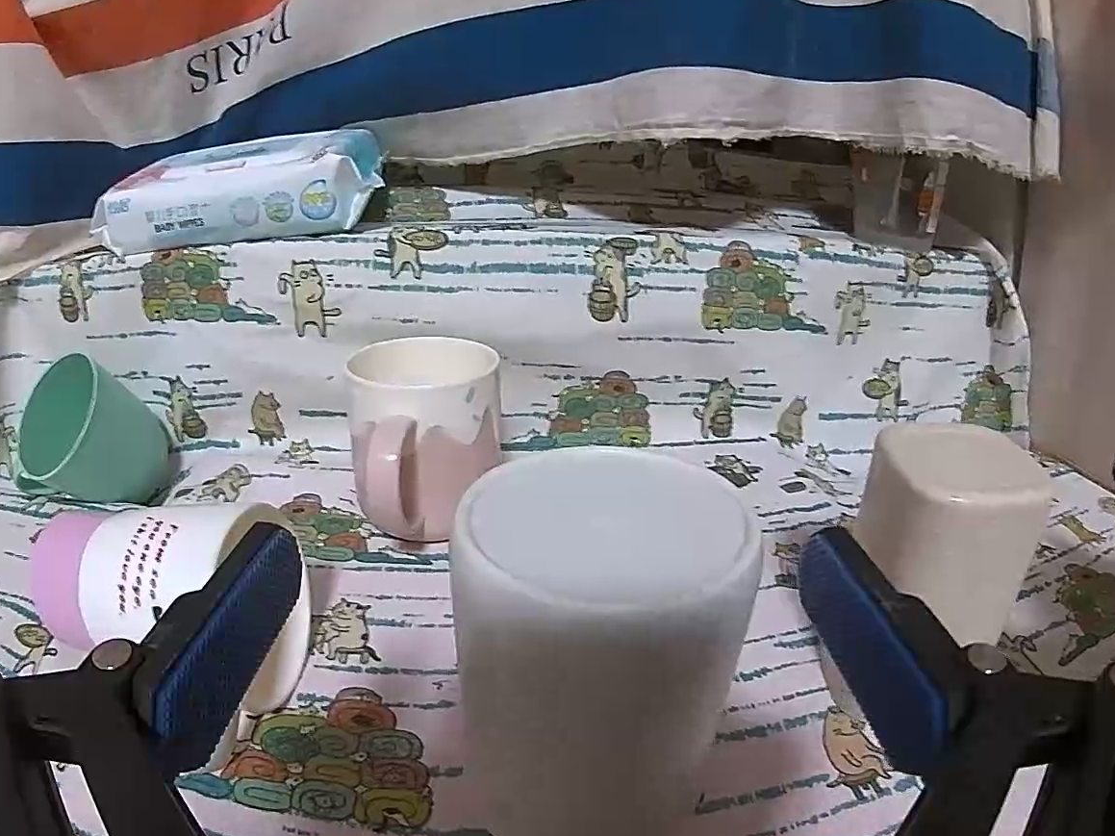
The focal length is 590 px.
Operator: On the screen, to get to the green cup @ (88, 432), which vertical direction does the pink-based white cup @ (164, 581) need to take?
Robot: up
Operator: Is the pink-and-white mug thinner than 58 millimetres in width?
Robot: no
Operator: Picture-wise, does getting the pink-based white cup @ (164, 581) to the pink-and-white mug require moving it down or up?
Robot: up
Operator: If the pink-and-white mug stays put, which way does the pink-based white cup @ (164, 581) go to reach it, right or left?
Robot: right
Operator: Where the pink-and-white mug is the reference, is the green cup @ (88, 432) right or left of it in the photo?
Robot: left
Operator: If the green cup @ (88, 432) stays put, which way does the cream squarish cup @ (949, 533) go to reach it, right or left?
Robot: left
